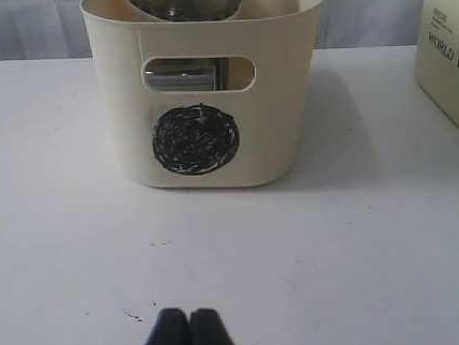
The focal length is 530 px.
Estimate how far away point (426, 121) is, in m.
0.521
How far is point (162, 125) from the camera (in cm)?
40.0
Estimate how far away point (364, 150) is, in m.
0.485
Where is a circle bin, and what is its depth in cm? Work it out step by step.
Position in the image: (229, 136)
Opposite edges: (98, 80), (307, 80)
Apparent size = 307 − 98 = 209 px
True size ≈ 15.7 cm
Distance = focal length × true size ÷ apparent size = 530 × 15.7 ÷ 209 = 39.8 cm
